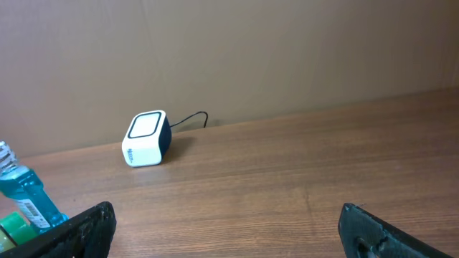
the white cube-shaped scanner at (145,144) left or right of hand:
left
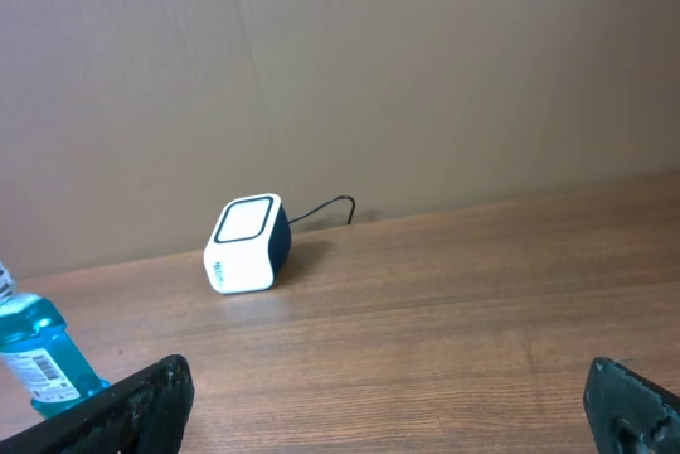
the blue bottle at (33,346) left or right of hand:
left
